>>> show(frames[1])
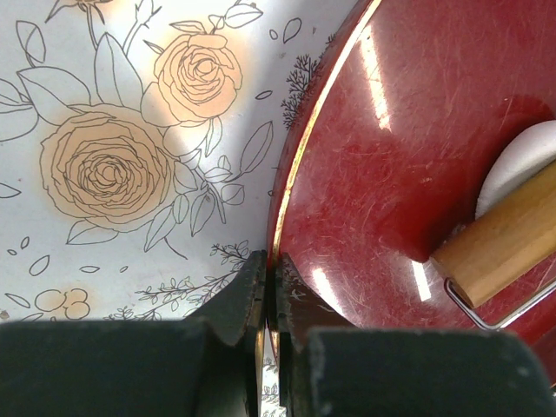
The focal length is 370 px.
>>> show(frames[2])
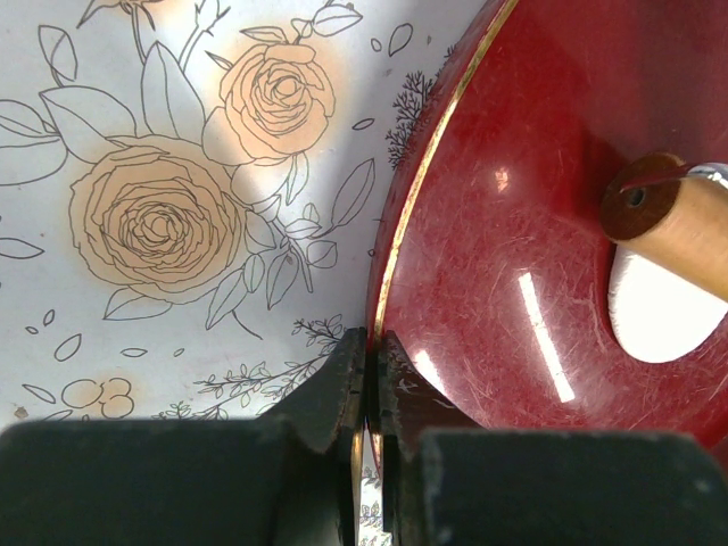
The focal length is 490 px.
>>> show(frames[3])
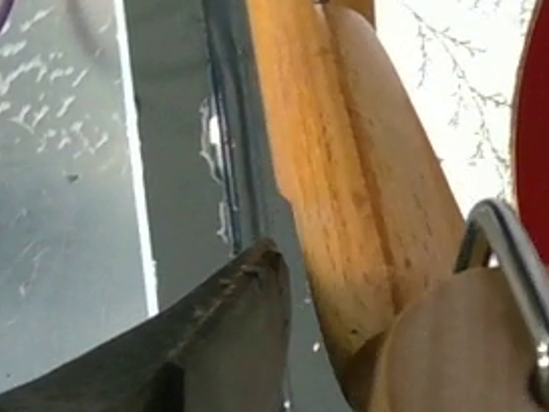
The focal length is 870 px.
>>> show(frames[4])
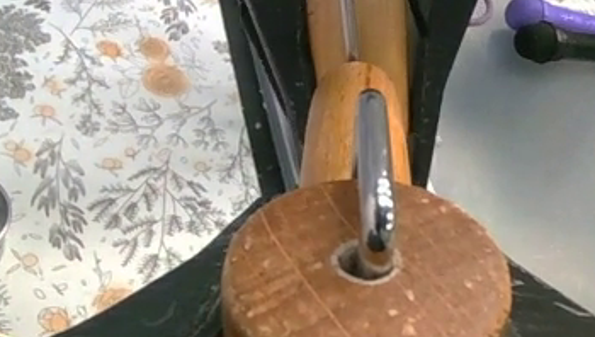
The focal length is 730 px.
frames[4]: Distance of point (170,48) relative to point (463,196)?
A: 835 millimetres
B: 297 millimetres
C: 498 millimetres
B: 297 millimetres
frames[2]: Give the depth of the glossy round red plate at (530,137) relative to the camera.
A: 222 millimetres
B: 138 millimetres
B: 138 millimetres
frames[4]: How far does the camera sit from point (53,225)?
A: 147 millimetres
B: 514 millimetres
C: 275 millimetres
B: 514 millimetres
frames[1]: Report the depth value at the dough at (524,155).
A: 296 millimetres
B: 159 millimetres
B: 159 millimetres
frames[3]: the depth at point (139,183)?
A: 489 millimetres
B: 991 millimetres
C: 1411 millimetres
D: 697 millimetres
A: 489 millimetres
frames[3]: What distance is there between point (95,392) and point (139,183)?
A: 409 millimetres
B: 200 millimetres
A: 409 millimetres
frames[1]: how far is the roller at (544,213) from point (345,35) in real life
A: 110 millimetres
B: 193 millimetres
A: 110 millimetres
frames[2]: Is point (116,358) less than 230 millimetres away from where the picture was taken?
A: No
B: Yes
B: Yes
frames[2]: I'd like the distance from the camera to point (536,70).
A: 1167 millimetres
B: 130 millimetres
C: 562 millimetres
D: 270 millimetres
B: 130 millimetres
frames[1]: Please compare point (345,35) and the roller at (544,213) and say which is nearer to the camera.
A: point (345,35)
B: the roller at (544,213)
A: point (345,35)
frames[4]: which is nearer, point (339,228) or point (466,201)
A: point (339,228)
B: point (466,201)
A: point (339,228)
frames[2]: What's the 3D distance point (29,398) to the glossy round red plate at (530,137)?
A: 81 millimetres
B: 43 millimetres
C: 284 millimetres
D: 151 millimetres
D: 151 millimetres
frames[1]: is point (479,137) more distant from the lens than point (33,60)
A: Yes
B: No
A: Yes
